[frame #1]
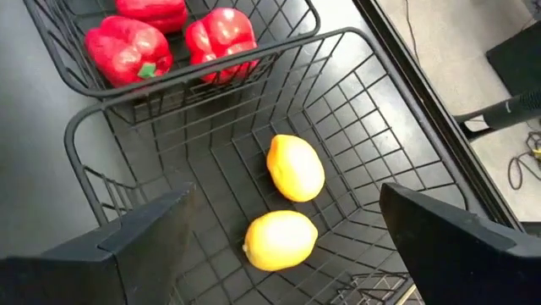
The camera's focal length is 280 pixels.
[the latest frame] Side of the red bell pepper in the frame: left.
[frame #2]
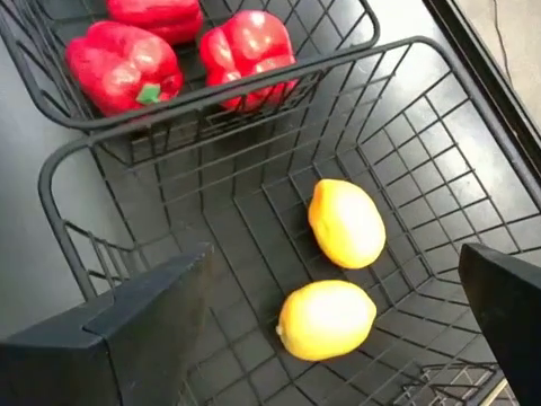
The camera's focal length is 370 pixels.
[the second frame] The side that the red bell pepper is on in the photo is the left.
